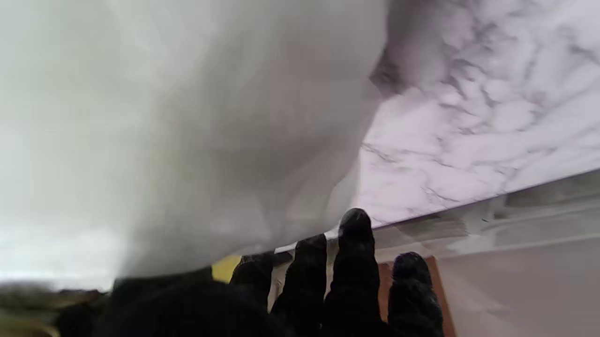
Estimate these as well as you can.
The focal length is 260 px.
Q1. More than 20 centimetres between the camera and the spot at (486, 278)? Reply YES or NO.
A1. YES

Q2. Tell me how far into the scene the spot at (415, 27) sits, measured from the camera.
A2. From where the picture was taken, the spot at (415, 27) is about 14.1 centimetres away.

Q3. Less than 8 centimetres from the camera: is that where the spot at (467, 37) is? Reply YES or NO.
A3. NO

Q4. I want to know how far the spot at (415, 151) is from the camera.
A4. From the viewpoint of this photo, the spot at (415, 151) is 24.8 centimetres away.

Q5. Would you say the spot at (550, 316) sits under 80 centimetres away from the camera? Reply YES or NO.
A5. YES

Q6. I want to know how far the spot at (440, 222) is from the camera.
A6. The camera sees the spot at (440, 222) at a depth of 42.0 centimetres.

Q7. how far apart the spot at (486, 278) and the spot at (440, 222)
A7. The spot at (440, 222) lies at a distance from the spot at (486, 278) of about 10.0 centimetres.

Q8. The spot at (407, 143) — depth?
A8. The distance between the lens and the spot at (407, 143) is 23.5 centimetres.

